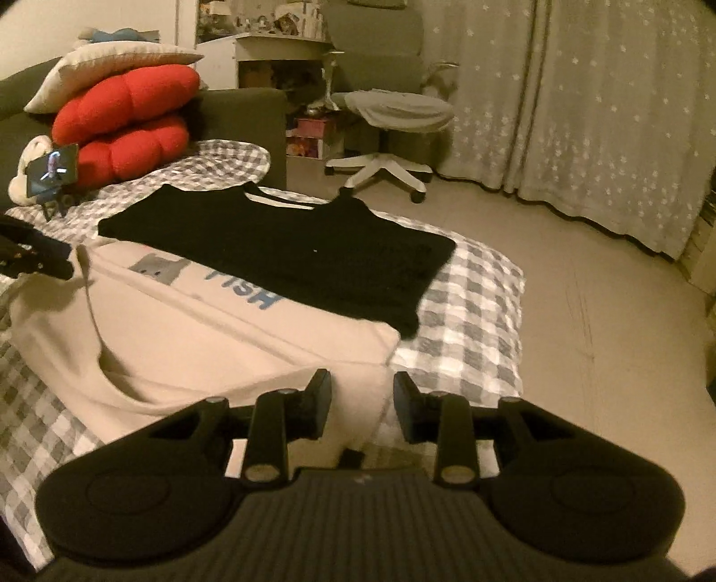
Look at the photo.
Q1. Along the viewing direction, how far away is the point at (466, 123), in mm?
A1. 1487 millimeters

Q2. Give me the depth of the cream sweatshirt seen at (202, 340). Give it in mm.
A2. 212 millimeters

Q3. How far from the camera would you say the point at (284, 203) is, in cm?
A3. 38.8 centimeters

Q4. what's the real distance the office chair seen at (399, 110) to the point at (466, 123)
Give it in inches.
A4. 22.0 inches

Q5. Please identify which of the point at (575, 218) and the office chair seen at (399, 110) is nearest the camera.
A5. the office chair seen at (399, 110)

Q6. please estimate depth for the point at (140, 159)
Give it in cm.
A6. 50.8 centimeters

